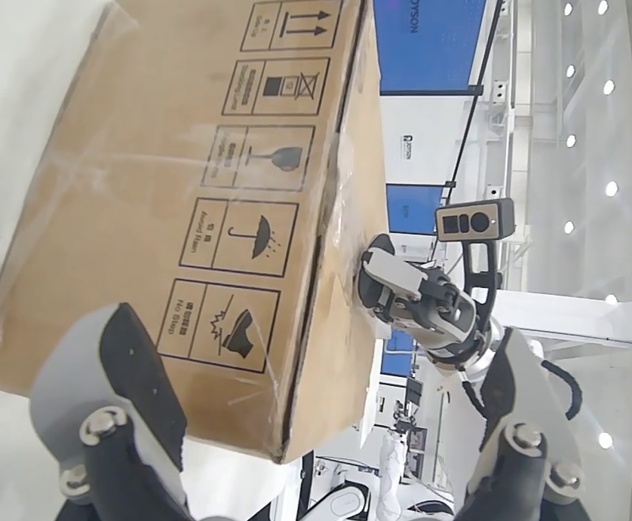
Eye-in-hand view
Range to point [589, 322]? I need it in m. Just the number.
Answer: 4.946
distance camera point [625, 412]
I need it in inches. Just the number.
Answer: 180.4
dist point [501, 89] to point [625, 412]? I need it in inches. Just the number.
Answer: 212.7
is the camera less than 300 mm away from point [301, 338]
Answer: Yes.
